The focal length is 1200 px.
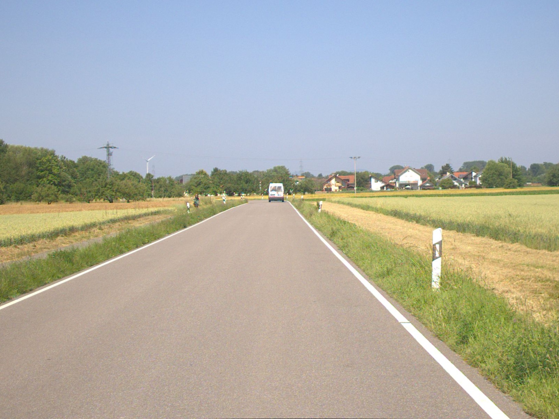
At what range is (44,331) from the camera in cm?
1389

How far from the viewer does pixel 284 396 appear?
895 centimetres

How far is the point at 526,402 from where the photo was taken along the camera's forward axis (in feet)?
28.5

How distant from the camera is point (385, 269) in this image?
21684mm

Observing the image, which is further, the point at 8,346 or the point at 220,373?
the point at 8,346

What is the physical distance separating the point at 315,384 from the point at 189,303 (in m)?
7.21

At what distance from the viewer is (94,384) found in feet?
31.6

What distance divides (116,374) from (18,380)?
0.83 m

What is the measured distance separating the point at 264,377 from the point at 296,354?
1406 mm

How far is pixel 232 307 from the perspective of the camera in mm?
15749

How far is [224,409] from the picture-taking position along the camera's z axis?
840 centimetres

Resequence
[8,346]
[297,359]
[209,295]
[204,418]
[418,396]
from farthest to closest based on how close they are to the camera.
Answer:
[209,295], [8,346], [297,359], [418,396], [204,418]

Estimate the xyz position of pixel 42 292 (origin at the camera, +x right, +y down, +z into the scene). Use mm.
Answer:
(-3946, 1370, 20019)

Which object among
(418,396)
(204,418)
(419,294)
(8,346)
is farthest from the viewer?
(419,294)

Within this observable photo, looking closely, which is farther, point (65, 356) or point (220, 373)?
point (65, 356)

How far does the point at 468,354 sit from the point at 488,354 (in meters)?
0.58

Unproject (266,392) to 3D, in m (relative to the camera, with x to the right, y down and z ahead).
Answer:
(-0.10, 1.39, 9.15)

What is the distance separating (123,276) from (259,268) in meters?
2.67

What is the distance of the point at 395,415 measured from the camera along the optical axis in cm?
819

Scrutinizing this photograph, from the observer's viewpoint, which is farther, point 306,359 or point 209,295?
point 209,295

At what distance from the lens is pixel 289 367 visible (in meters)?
10.4

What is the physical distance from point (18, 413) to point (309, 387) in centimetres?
225

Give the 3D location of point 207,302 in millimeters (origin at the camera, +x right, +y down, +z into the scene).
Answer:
(-989, 1272, 16407)
